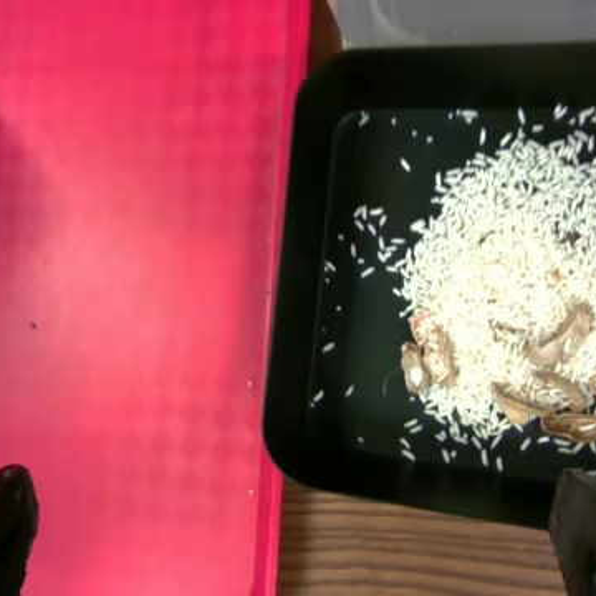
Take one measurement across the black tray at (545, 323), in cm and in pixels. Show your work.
True size ≈ 18.9 cm
Endpoints: (545, 47), (545, 523)
Apparent size = 523 − 47 = 476 px
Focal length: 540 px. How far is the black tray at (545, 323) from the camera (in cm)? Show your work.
Distance = focal length × true size / apparent size = 540 × 18.9 / 476 = 21.4 cm
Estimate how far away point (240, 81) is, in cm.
28.3
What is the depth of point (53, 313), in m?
0.303
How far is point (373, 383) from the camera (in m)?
0.255
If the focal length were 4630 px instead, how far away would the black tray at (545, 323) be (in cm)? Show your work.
Distance = focal length × true size / apparent size = 4630 × 18.9 / 476 = 183.8 cm
